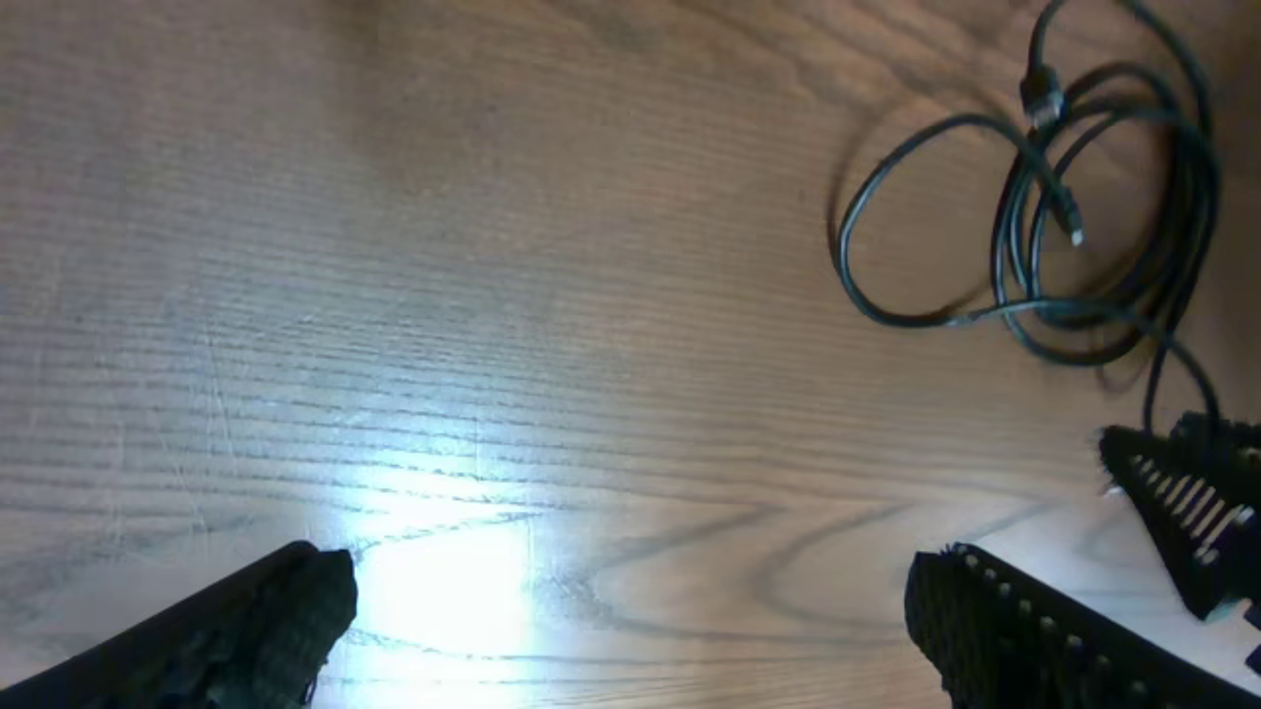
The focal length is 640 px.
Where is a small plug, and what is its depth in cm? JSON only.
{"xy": [1039, 85], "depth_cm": 27.6}
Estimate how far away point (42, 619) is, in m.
0.215
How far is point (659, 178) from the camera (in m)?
0.239
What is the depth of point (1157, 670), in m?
0.061
